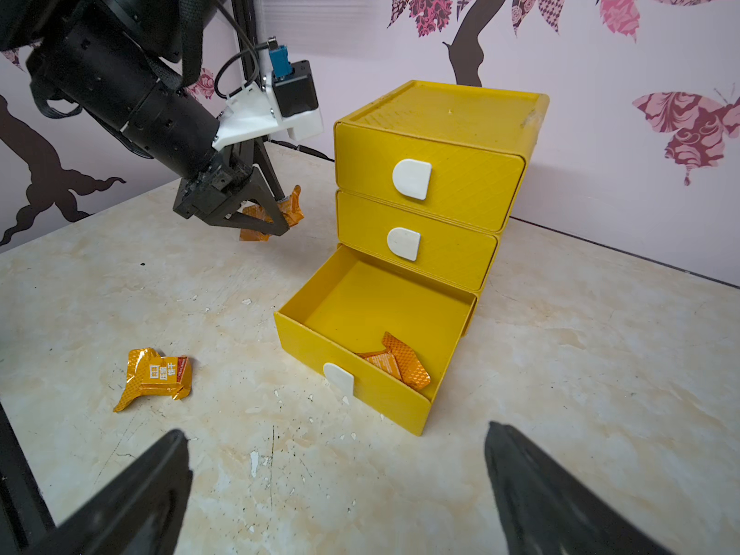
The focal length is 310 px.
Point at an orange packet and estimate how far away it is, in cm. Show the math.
Position in the image: (157, 374)
Edge pixels: (144, 348), (153, 394)
Apparent size = √((153 − 144)² + (394 − 348)²) = 47 px
True size ≈ 5.5 cm
Depth = focal length × true size ÷ apparent size = 310 × 5.5 ÷ 47 = 36.3 cm
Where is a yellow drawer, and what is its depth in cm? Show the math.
Position in the image: (466, 132)
Edge pixels: (347, 116), (525, 165)
Apparent size = √((525 − 347)² + (165 − 116)²) = 185 px
True size ≈ 18.4 cm
Depth = focal length × true size ÷ apparent size = 310 × 18.4 ÷ 185 = 30.8 cm
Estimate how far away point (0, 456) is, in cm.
30.7
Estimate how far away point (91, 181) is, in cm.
67.5
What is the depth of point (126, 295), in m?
0.47
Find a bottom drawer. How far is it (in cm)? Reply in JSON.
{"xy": [364, 297], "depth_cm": 45.3}
